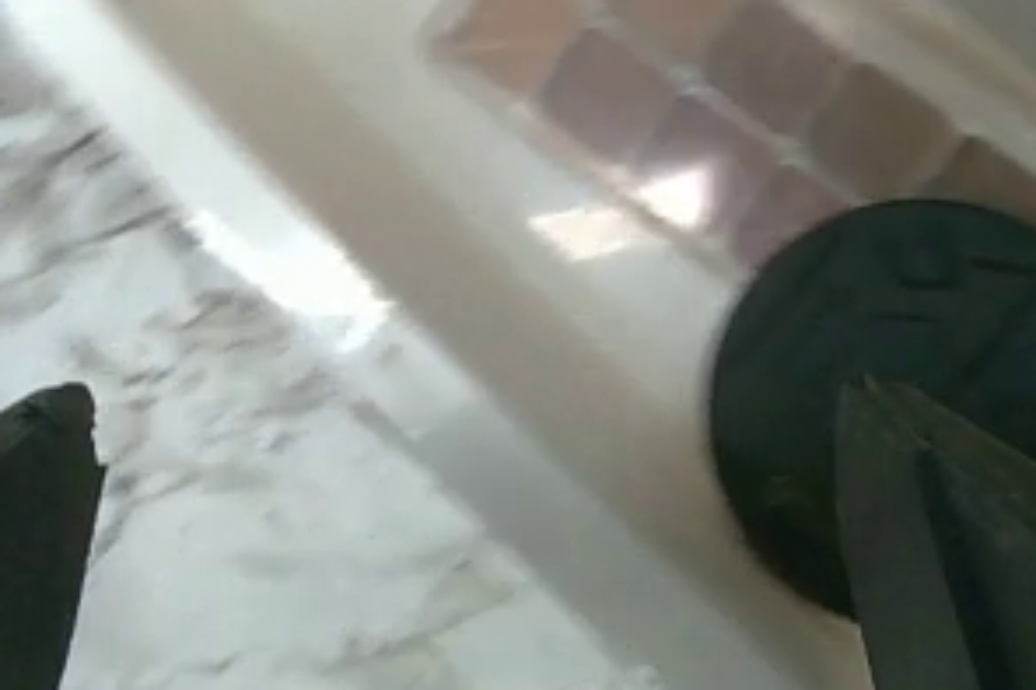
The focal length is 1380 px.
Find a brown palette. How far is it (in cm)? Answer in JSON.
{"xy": [603, 22], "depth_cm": 24.6}
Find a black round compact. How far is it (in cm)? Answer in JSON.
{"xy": [946, 299], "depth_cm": 19.1}
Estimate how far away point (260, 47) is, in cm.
26.8
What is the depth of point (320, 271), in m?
0.192
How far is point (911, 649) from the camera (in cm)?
12.4
